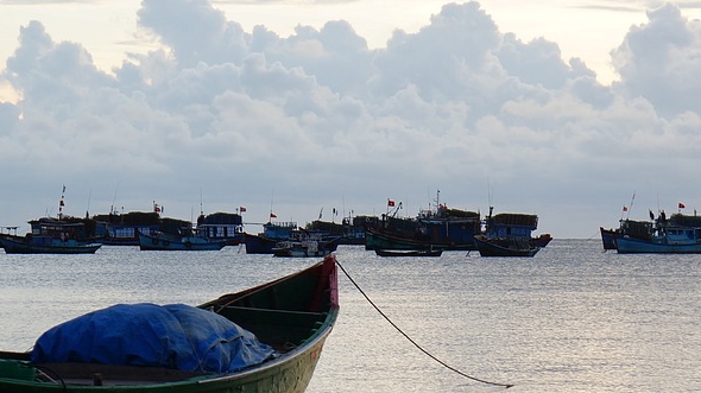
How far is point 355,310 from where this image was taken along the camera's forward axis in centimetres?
6618

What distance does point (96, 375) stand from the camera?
20.2 meters

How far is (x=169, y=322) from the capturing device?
72.4 feet

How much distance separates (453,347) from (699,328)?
47.4 feet

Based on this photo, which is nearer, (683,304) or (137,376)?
(137,376)

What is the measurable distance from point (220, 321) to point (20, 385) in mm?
5076

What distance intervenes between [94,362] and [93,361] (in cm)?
3

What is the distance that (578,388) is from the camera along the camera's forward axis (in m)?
33.1

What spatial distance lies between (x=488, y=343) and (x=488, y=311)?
19580 millimetres

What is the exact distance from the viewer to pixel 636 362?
39.8 meters

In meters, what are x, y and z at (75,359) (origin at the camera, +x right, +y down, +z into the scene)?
(-4.47, 2.65, 21.72)

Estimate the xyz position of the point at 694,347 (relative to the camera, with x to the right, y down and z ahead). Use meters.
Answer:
(11.55, 5.08, 45.74)

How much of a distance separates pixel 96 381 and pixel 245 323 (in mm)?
9678

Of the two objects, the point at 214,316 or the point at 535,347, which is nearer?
the point at 214,316

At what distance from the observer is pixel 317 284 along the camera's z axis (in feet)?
101

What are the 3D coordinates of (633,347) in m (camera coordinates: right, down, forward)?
(9.46, 5.05, 45.41)

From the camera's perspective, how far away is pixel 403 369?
3751 centimetres

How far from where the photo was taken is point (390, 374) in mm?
36114

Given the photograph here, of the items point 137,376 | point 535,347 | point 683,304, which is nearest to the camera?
point 137,376

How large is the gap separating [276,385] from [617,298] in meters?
59.2

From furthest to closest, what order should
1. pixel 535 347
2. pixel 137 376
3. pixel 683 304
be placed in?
pixel 683 304
pixel 535 347
pixel 137 376

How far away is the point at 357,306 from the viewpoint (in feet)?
227
